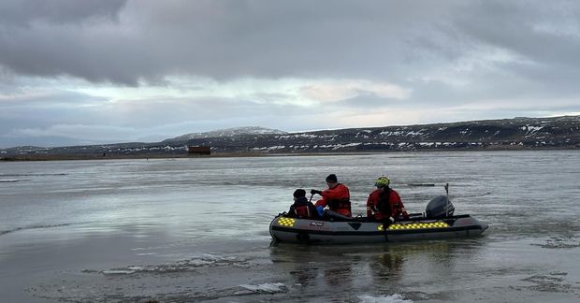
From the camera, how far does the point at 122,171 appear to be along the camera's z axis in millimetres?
64688

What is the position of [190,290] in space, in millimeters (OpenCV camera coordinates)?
(-1684, 2348, 10562)

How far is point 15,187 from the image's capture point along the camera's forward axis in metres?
39.2

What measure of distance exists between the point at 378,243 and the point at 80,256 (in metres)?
7.03

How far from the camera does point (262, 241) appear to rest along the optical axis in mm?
16031

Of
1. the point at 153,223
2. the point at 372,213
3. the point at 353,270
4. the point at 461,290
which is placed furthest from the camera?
the point at 153,223

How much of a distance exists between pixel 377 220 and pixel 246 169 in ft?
160

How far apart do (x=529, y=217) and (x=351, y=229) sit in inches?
297

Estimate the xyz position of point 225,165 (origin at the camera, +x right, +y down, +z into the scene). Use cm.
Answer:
(-789, 179, 7694)

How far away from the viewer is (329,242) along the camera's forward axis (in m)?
15.3

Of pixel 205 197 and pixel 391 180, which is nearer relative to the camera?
pixel 205 197

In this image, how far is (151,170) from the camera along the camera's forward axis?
65.9 m

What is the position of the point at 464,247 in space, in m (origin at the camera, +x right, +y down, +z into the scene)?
(4.13, 2.27, 14.80)

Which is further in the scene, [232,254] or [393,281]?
[232,254]

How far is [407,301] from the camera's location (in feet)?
31.1

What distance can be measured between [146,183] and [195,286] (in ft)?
105

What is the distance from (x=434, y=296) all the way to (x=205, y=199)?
19078 millimetres

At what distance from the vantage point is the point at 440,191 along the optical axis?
3134 cm

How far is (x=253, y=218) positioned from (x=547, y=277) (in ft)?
37.1

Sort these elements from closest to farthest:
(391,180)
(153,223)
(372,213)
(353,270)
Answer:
(353,270) < (372,213) < (153,223) < (391,180)

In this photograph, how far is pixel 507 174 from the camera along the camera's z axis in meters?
45.5

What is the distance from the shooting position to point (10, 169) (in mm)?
74062

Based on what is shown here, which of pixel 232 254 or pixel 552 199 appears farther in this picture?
pixel 552 199
